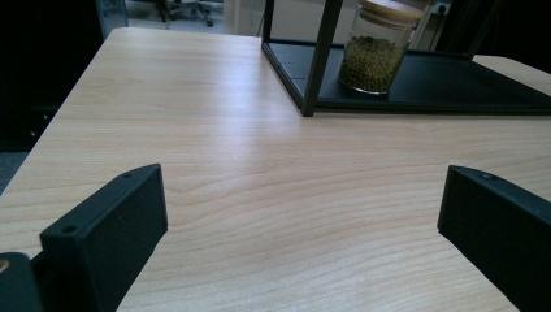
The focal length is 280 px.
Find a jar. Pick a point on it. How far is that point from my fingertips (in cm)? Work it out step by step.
Where the fingertips would meet: pixel (299, 174), depth ~ 11.4 cm
Jar: pixel (387, 20), depth ~ 27.3 cm
Ahead = object depth - fingertip depth = 27.3 - 11.4 = 15.9 cm
Right of the fingertips ~ 10.0 cm
Down from the fingertips ~ -14.0 cm
Straight-line distance = sqrt(ahead**2 + right**2 + down**2) = sqrt(15.9**2 + 10.0**2 + (-14.0)**2) = 23.4 cm
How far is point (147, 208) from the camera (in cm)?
8.0
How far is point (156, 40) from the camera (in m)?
0.381
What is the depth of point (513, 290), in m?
0.071
